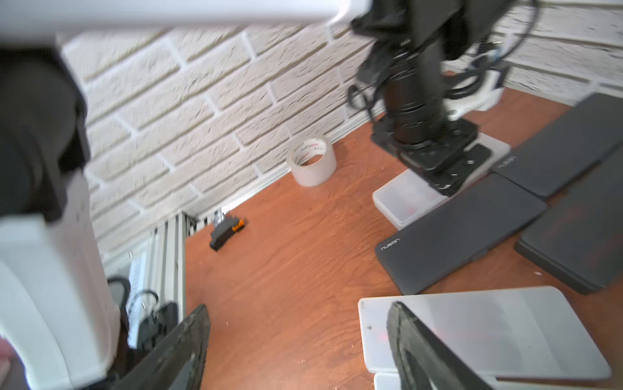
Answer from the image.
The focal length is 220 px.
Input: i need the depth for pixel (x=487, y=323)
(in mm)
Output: Pixel (x=487, y=323) sits 219 mm from the camera.
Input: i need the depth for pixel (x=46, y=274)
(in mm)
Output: Pixel (x=46, y=274) sits 150 mm from the camera.
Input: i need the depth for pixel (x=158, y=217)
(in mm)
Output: Pixel (x=158, y=217) sits 524 mm from the camera.
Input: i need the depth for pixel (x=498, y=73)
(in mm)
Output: Pixel (x=498, y=73) sits 237 mm from the camera.
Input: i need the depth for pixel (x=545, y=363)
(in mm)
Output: Pixel (x=545, y=363) sits 192 mm from the camera.
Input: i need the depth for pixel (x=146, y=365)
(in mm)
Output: Pixel (x=146, y=365) sits 62 mm from the camera.
